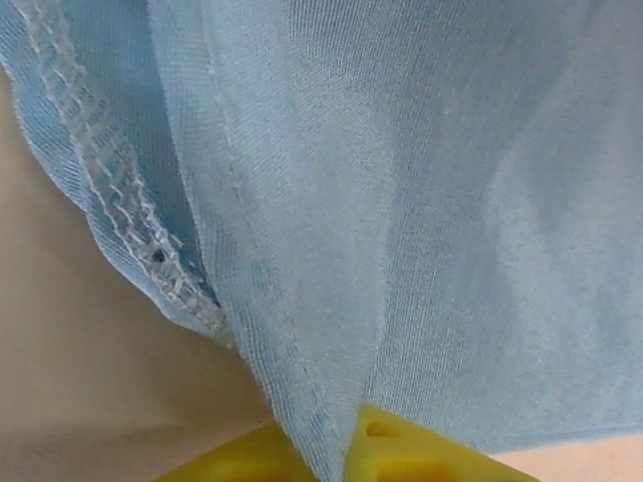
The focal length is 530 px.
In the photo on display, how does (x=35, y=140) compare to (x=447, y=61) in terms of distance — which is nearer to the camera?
(x=35, y=140)

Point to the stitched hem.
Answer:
(304,360)

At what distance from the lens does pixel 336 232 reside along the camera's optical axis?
9.5cm

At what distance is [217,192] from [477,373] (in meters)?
0.068

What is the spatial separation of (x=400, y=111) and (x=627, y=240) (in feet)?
0.215

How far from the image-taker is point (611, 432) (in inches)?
5.04

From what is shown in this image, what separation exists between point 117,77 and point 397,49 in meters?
0.049

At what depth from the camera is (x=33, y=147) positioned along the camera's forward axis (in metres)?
0.073

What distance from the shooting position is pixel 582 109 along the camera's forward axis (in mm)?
110

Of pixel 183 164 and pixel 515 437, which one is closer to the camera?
pixel 183 164

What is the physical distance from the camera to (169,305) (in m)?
0.083

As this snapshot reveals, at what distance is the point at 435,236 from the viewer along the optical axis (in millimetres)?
104

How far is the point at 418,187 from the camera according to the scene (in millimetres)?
102

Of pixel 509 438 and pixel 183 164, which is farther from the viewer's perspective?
pixel 509 438

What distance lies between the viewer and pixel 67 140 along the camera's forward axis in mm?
74

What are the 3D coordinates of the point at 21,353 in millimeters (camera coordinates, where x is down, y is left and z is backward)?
(17, 46, -81)

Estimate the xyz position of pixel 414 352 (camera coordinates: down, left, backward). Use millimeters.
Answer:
(22, -19, -106)

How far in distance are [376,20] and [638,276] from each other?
8.7cm
